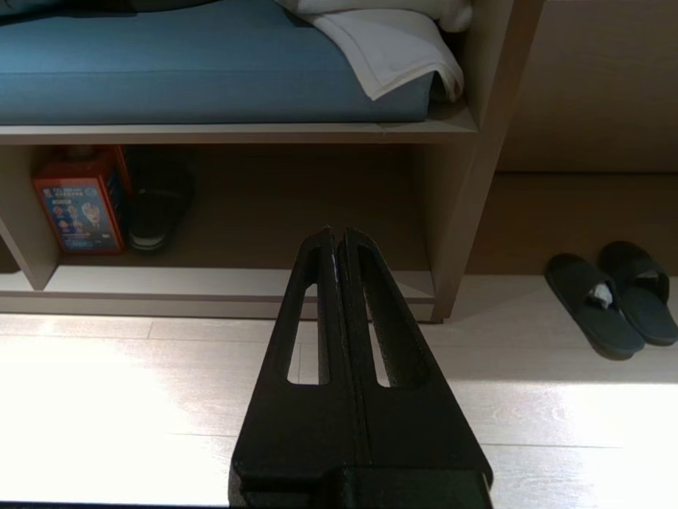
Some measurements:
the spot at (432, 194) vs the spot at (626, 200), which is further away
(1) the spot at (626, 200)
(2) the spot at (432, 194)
1
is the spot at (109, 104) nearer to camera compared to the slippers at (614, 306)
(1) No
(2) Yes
2
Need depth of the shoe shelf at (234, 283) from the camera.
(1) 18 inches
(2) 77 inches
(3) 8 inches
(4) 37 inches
4
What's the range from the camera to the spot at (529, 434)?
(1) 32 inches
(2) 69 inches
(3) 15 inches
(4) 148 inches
1
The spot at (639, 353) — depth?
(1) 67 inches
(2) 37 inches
2
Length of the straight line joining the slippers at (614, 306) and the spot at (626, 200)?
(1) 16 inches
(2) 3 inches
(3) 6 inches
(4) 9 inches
1
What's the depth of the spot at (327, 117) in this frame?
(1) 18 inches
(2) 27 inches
2
